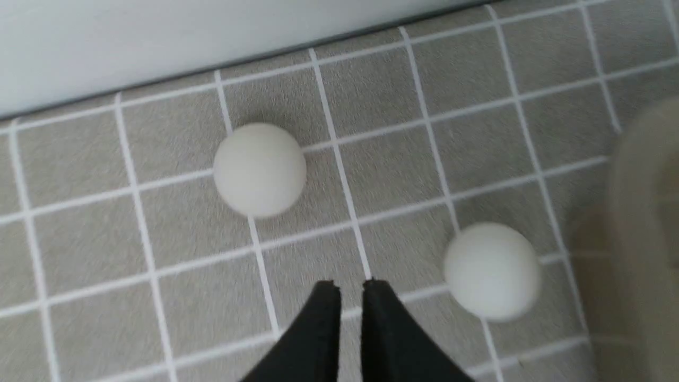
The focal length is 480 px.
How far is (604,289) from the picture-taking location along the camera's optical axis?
0.231 m

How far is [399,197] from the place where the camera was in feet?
0.779

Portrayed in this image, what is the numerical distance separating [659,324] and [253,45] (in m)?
0.203

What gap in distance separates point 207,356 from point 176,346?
0.048 feet

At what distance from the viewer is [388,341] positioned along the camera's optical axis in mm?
86

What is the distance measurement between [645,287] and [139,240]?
8.00 inches

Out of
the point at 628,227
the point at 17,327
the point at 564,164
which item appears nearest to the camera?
the point at 628,227

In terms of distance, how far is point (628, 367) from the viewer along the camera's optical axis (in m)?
0.217

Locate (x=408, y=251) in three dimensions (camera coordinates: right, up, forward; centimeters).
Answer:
(3.2, -2.7, 23.4)

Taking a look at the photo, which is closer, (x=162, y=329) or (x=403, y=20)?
(x=162, y=329)

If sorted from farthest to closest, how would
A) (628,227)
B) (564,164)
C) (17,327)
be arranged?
(564,164) → (17,327) → (628,227)

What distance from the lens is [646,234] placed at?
5.94 inches

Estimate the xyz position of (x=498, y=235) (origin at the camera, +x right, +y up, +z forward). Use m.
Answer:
(0.069, -0.017, 0.211)

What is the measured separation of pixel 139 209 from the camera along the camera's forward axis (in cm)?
22.7

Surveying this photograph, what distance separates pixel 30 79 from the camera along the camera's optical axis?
210mm

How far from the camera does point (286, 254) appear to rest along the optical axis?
22.9 centimetres

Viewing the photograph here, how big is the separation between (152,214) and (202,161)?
34 millimetres

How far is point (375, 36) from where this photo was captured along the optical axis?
0.248 meters

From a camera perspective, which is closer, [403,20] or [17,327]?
[17,327]

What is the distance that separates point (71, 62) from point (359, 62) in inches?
5.18

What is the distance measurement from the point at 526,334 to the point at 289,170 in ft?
0.456

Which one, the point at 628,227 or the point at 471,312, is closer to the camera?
the point at 628,227

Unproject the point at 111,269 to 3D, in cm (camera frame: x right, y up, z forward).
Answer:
(-10.6, -3.4, 22.2)
